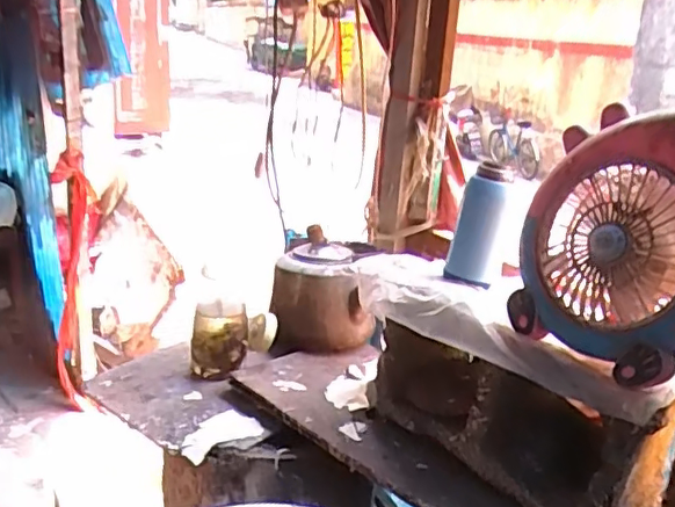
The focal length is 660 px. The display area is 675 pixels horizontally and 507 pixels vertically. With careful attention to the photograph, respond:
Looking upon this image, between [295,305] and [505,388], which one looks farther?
[295,305]

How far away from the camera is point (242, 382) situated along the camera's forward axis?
40.87 inches

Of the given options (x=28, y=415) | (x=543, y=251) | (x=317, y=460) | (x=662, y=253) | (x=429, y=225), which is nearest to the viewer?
(x=662, y=253)

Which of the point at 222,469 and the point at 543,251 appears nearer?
the point at 543,251

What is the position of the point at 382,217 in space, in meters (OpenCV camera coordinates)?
(0.089, -0.071, 1.323)

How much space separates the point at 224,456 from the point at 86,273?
79.79 inches

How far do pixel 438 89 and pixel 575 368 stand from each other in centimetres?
68.1

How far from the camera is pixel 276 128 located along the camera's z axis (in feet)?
5.060

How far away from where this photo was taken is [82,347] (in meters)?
2.737

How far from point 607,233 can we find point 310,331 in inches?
21.47

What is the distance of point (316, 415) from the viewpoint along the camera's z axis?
983 millimetres

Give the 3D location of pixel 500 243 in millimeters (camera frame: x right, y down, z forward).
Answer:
(248, -16, 1006)

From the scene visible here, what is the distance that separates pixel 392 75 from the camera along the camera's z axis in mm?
1322

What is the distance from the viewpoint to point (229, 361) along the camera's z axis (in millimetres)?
1111

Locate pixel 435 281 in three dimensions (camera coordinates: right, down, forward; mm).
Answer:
(145, 42, 979)

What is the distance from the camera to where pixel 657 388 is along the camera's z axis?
0.700m

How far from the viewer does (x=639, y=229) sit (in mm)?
717

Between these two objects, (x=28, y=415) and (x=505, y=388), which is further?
(x=28, y=415)

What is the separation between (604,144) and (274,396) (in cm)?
58.1

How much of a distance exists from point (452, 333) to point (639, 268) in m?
0.242

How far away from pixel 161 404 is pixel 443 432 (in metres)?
0.424

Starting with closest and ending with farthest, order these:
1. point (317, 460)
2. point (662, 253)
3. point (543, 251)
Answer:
point (662, 253)
point (543, 251)
point (317, 460)

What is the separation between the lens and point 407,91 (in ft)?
4.304
